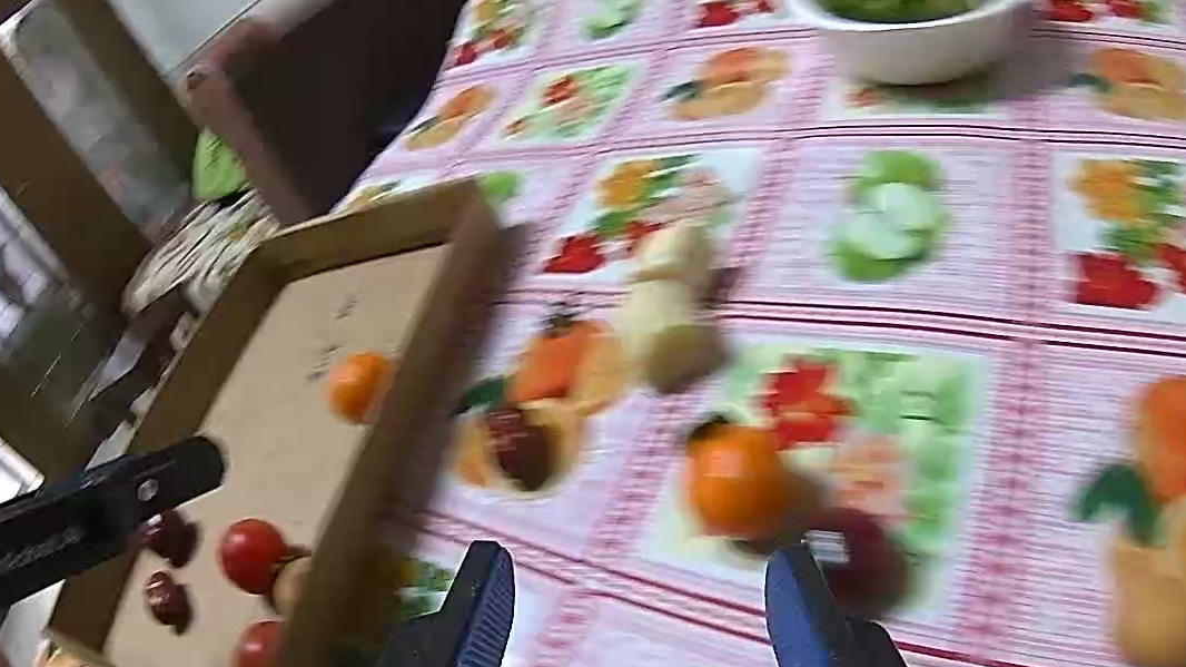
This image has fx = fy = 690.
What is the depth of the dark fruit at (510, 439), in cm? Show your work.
Actual span ~ 3.3 cm
Edges: (485, 417), (551, 474)
Apparent span = sqrt((551 - 485)**2 + (474 - 417)**2) = 87 px
Distance = focal length * actual span / apparent span = 690 * 3.3 / 87 = 26.2 cm
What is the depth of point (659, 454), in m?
0.243
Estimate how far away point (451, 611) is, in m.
0.097
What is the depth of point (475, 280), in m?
0.346
